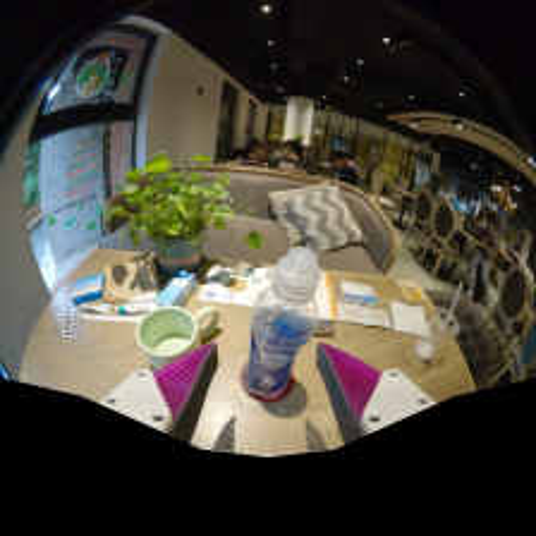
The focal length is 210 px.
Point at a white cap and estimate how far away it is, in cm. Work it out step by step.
Pixel: (297, 273)
Edges: (276, 272), (319, 272)
Span in the image = 319 - 276 = 43 px
Physical span ≈ 3.6 cm
Depth = focal length · physical span / span in the image = 210 · 3.6 / 43 = 17.6 cm
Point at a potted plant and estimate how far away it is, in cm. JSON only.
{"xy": [173, 209], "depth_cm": 38.9}
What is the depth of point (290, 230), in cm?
124.5
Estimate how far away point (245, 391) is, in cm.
28.9
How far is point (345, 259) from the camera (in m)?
1.12
